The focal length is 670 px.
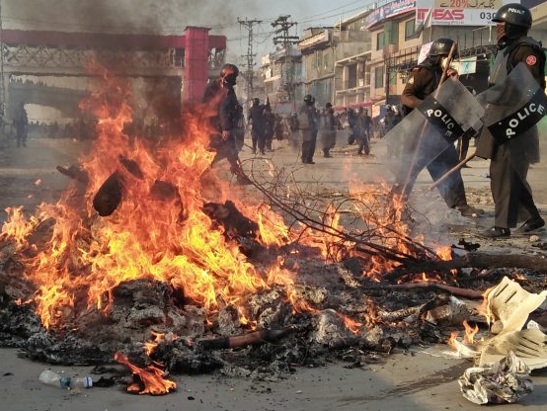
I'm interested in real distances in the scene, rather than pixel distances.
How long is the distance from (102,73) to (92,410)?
5.95 meters

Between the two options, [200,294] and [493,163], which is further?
[493,163]

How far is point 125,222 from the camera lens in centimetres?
524

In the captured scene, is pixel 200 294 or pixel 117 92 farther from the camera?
pixel 117 92

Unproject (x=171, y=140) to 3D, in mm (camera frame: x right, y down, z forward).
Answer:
(-980, -619, 6371)

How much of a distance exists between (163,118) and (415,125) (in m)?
2.67

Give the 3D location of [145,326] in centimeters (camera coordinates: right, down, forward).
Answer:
(-80, 76, 419)

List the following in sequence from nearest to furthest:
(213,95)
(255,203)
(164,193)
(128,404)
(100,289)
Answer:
1. (128,404)
2. (100,289)
3. (164,193)
4. (255,203)
5. (213,95)

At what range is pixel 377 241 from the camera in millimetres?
7182

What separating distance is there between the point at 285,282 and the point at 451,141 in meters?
3.55

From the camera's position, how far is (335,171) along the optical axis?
17.2 meters

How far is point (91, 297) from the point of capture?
4.42 metres

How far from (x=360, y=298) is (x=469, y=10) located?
4743 cm

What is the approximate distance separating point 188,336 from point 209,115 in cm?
450

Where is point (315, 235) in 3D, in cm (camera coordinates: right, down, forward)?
(35, 26, 598)

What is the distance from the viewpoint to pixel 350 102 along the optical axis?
68.3 metres

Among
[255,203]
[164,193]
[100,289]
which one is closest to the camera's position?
[100,289]

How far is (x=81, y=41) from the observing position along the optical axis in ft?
29.9

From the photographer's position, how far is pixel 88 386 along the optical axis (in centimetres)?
337

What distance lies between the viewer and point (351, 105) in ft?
217

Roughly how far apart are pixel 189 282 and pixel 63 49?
26.2 feet

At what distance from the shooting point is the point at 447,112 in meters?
7.21

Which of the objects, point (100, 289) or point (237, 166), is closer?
point (100, 289)
